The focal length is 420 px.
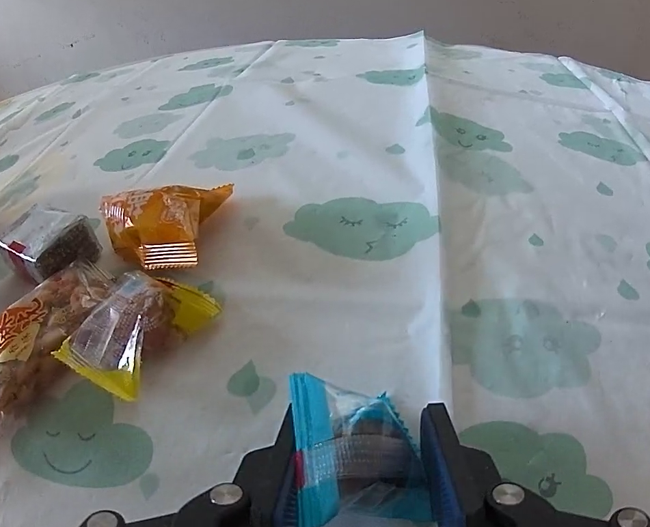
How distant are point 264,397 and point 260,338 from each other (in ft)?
0.08

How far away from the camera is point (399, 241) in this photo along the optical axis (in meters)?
0.18

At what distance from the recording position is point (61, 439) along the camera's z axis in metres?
0.13

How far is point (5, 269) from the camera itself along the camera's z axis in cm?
20.7

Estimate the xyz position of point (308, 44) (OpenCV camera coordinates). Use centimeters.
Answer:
(-2.4, -26.1, 45.1)

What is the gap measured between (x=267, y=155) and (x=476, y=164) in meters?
0.12

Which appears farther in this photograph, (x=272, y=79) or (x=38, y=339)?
(x=272, y=79)

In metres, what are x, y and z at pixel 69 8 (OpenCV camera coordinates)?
(-0.894, -0.895, 1.049)

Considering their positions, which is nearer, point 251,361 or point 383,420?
point 383,420

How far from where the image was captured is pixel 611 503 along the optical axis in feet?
0.30

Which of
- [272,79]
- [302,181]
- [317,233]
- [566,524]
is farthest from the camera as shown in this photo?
[272,79]

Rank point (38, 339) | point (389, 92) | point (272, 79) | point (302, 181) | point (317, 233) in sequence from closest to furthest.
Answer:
point (38, 339) < point (317, 233) < point (302, 181) < point (389, 92) < point (272, 79)

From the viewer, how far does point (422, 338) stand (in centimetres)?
14.7

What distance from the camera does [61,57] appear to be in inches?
46.47

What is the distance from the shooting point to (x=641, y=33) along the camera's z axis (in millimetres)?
772

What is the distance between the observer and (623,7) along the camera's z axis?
0.75m

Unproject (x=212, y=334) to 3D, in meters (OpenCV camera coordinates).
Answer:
(-0.044, 0.027, 0.158)

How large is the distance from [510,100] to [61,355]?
0.34m

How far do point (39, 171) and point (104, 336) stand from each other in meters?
0.26

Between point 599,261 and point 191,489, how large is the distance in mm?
195

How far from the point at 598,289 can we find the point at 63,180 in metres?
0.35

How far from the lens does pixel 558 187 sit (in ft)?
0.69
